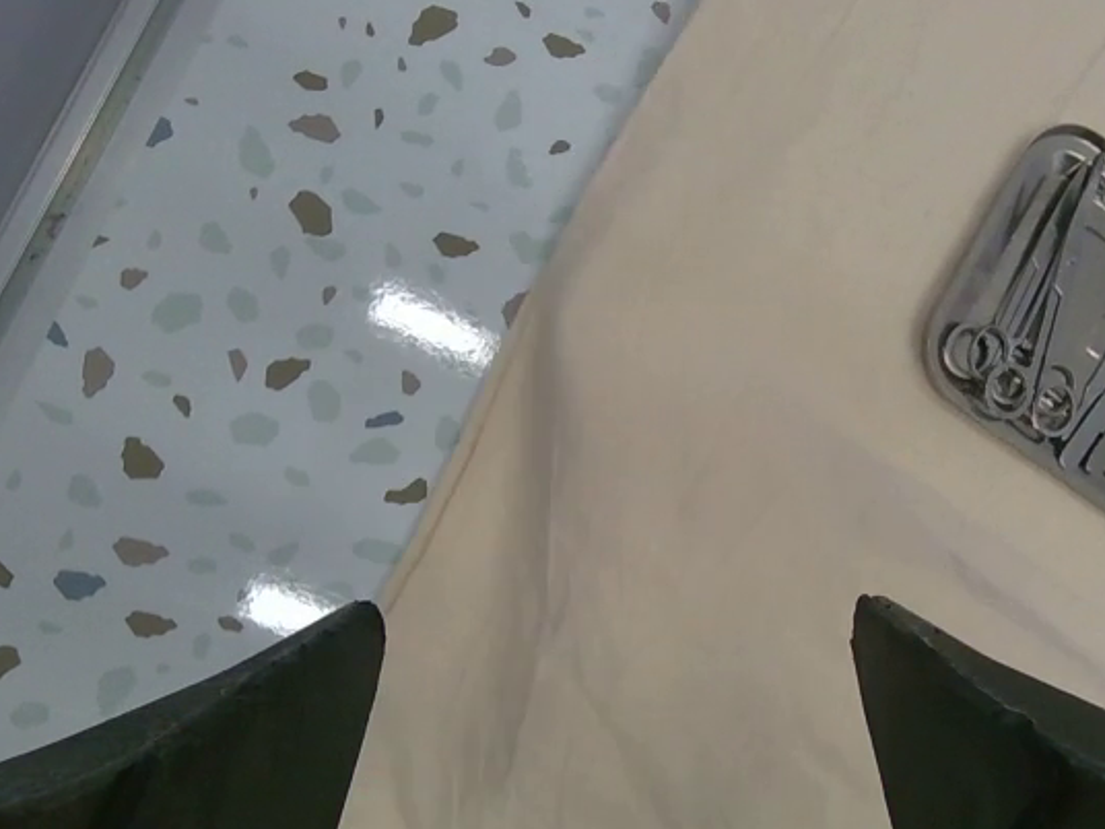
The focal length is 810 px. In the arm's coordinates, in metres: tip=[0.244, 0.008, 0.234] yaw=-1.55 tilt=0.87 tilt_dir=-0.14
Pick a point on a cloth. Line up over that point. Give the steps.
Cloth: at (619, 759)
Going straight down, the gripper lands at: (549, 537)
Error right in the image ≈ 0.032 m
Error up in the image ≈ -0.104 m
Image right, in the arm's axes = (cos(yaw), sin(yaw)) = (cos(-1.55), sin(-1.55)) = (0.021, -1.000)
Image up, in the arm's axes = (-sin(yaw), cos(yaw)) = (1.000, 0.021)
Move = error right × image right + error up × image up = 0.032 × (0.021, -1.000) + (-0.104) × (1.000, 0.021) = (-0.103, -0.034) m
New position = tip + move = (0.244, 0.008) + (-0.103, -0.034) = (0.141, -0.026) m
Length of the move = √((-0.103)² + (-0.034)²) = 0.108 m
Lined up before the move (within 0.02 m)? 0.108 ≥ 0.02, so no
